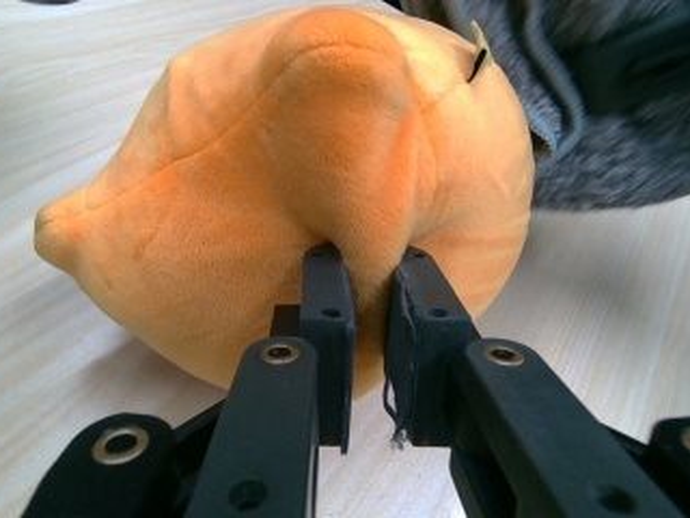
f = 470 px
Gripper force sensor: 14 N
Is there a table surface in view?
Yes, a pale surface with a wood-like grain is visible.
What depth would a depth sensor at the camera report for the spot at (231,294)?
~10.4 centimeters
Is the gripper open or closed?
Partly closed, pinching the plush.
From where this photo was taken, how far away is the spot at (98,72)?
~24.9 centimeters
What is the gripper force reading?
The gripper force sensor reads 14 N.
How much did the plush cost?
I can't tell its price from the photo.
